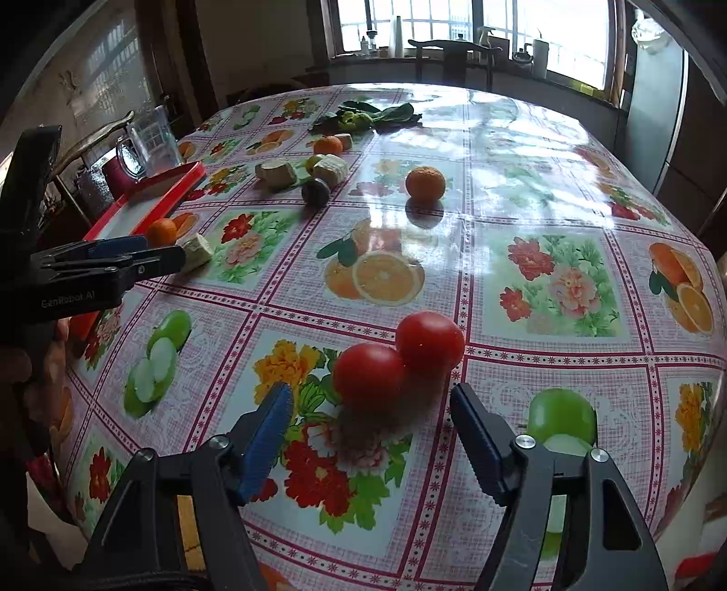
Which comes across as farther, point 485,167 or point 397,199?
point 485,167

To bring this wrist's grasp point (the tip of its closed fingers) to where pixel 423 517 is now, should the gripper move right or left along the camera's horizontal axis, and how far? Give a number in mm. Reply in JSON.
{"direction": "right", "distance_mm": 22}

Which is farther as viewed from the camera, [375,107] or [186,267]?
[375,107]

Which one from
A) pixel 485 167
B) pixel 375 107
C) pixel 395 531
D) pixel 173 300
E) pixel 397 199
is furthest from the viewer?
pixel 375 107

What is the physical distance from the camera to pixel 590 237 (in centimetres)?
16.5

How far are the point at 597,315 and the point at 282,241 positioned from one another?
0.760 feet

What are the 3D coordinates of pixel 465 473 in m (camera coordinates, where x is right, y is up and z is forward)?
(0.043, -0.072, 0.106)

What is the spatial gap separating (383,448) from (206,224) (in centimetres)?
26.7

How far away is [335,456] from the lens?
4.58 inches

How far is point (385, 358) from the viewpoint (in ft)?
0.385

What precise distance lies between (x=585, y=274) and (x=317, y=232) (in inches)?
8.03

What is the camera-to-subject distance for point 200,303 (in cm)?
17.9

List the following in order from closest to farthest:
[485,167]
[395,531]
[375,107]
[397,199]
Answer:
1. [395,531]
2. [397,199]
3. [485,167]
4. [375,107]

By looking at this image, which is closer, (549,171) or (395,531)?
(395,531)

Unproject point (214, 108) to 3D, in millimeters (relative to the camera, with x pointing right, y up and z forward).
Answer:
(-1055, 1377, 1286)

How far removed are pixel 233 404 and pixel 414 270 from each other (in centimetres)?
13.7

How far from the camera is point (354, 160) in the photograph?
29.5cm

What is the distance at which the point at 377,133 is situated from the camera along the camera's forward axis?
1.121ft

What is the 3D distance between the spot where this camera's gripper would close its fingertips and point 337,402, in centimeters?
1.9

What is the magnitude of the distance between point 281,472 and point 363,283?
0.119 metres

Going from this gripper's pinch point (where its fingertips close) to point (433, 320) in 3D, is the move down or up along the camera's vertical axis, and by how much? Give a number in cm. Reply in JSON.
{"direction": "up", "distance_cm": 3.3}

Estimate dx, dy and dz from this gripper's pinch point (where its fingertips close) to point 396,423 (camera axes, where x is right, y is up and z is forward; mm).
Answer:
(11, -15, -5)

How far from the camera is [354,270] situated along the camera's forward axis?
0.604 ft

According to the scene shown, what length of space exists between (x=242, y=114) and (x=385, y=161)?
426mm

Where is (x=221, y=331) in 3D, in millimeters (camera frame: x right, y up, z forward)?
(-97, -12, 162)

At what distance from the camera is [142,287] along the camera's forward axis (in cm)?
19.9

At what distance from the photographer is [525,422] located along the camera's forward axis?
0.375 feet
